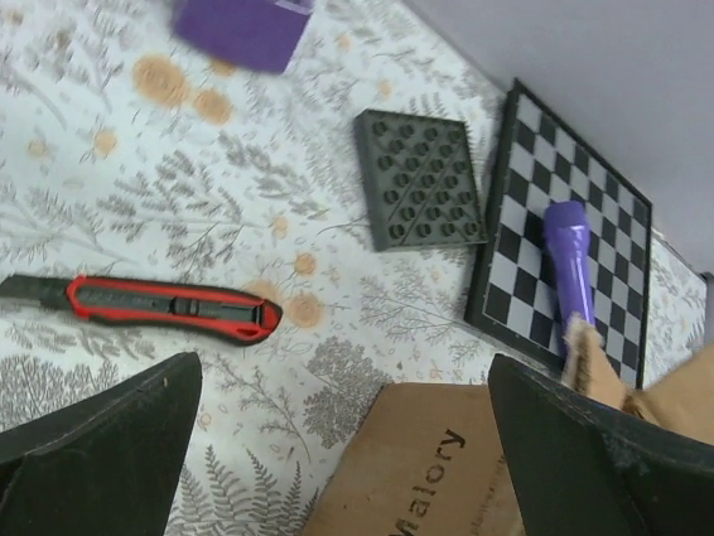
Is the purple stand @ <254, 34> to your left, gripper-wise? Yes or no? Yes.
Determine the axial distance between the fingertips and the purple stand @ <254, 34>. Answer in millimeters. 315 millimeters.
